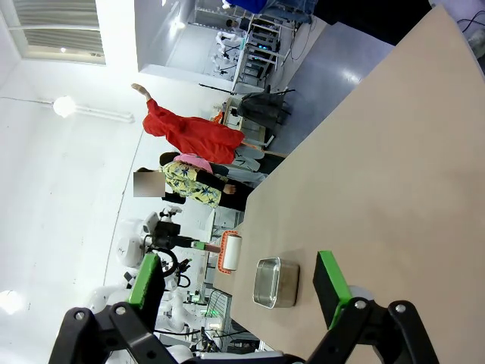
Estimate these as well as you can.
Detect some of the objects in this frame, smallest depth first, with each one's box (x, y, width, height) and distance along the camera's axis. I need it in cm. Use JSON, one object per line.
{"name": "metal container", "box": [253, 257, 46, 52], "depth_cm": 75.9}
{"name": "black chair", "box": [237, 86, 58, 44], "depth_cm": 384.4}
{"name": "round white lamp", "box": [171, 20, 15, 10], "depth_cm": 403.0}

